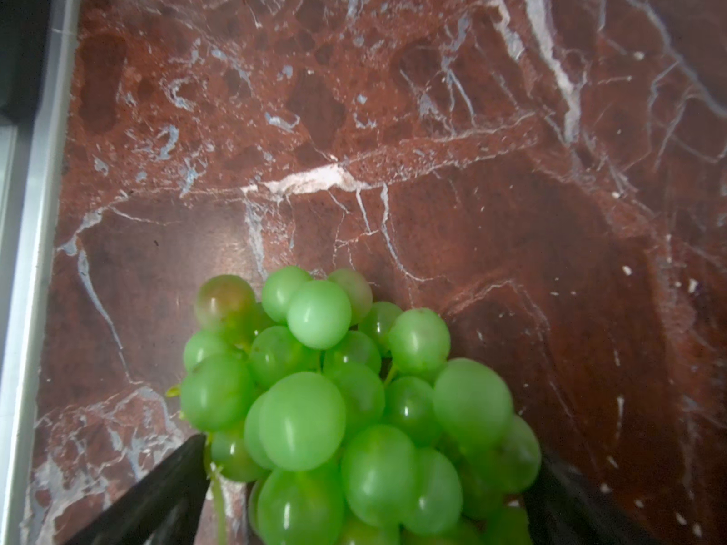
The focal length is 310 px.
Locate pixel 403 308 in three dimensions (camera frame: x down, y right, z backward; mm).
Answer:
(14, 16, -125)

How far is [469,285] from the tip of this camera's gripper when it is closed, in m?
0.072

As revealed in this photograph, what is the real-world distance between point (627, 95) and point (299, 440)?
189 mm

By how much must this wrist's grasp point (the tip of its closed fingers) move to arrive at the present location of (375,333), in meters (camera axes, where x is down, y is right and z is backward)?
(-0.032, 0.006, -0.007)

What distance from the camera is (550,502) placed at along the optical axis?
7.8 centimetres

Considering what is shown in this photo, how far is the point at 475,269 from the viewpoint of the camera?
0.127 m

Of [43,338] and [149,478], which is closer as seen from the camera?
[149,478]

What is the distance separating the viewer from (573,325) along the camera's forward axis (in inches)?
4.84

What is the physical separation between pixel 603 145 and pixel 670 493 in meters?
0.130

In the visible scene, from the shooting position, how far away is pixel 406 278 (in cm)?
12.7

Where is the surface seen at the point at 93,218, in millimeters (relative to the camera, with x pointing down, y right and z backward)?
(-22, -118, -132)

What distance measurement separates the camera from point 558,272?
0.127 meters

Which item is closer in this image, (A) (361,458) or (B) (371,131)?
(A) (361,458)

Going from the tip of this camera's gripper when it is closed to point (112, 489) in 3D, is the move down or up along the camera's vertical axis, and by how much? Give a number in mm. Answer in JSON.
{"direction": "down", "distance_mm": 24}

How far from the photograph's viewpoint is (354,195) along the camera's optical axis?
0.438 feet

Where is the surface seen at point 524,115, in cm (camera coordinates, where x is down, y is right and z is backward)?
(-6.7, 7.3, -14.0)

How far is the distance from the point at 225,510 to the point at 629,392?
156 mm

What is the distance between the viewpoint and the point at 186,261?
128mm

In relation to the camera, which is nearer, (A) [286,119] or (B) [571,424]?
(B) [571,424]

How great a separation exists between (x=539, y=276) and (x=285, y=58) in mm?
148

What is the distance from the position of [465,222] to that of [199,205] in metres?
0.115

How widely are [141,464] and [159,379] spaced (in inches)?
1.14

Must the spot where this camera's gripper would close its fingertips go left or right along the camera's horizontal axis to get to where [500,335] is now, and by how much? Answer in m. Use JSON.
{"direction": "right", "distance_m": 0.056}

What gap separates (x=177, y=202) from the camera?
0.133m

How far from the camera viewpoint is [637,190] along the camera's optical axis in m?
0.133
